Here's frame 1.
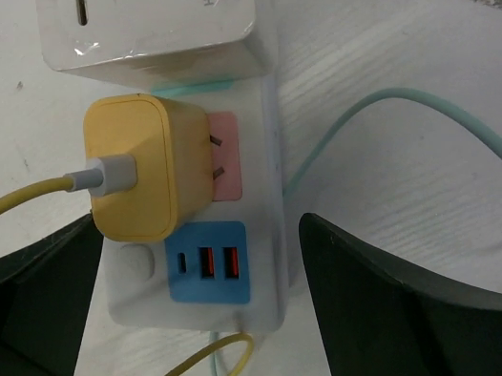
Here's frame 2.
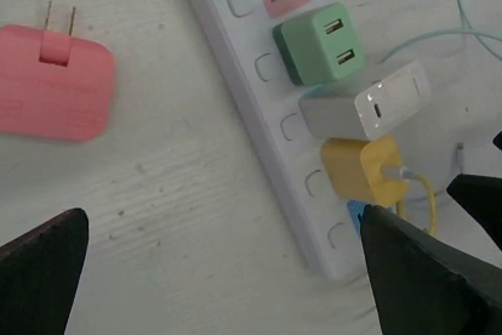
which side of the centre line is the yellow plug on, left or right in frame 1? left
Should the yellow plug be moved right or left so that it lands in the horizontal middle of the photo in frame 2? left
